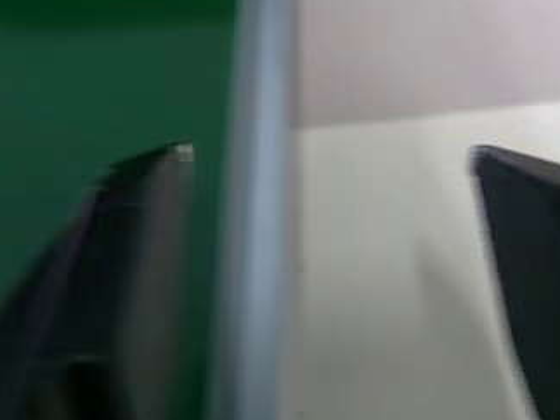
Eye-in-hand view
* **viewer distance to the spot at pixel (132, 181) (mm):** 81
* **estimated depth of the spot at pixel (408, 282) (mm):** 166
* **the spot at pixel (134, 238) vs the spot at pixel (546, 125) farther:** spot at pixel (546, 125)
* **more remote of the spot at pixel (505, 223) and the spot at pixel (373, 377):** spot at pixel (373, 377)
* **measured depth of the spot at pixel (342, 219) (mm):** 175
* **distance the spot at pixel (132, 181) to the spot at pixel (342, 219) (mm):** 100
